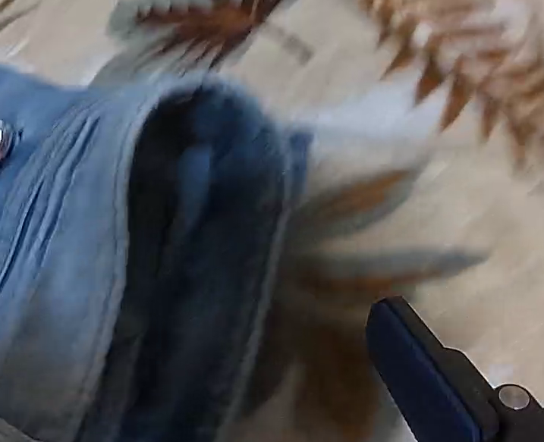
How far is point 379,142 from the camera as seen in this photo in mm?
217

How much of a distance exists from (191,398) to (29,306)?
64 mm

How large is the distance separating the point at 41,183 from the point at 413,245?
15.1cm

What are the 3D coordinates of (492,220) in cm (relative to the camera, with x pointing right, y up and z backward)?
(9.8, -0.2, -19.0)

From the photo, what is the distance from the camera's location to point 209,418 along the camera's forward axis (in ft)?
0.499

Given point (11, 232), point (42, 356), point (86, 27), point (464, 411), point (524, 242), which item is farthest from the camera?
point (86, 27)

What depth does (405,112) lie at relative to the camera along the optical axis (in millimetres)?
219

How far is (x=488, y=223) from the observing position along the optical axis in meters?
0.191

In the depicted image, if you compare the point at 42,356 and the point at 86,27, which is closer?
the point at 42,356

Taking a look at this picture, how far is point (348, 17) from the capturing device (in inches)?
9.83

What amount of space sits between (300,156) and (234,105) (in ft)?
0.187

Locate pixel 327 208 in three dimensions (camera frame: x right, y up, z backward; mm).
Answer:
(25, 5, -211)

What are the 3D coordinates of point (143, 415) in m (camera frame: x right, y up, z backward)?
(-0.043, -0.072, -0.156)

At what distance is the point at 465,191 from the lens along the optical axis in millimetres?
198

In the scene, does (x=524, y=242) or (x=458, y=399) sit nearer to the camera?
(x=458, y=399)

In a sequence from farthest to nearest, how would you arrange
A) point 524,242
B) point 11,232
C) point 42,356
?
point 524,242 > point 11,232 > point 42,356

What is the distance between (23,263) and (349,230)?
0.438ft

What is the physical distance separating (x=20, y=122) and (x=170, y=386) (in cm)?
12.8

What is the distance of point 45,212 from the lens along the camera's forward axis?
0.146m

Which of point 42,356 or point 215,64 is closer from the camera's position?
point 42,356

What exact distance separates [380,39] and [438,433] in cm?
21.0

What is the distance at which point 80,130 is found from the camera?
151 mm

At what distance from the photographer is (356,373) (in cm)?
18.1
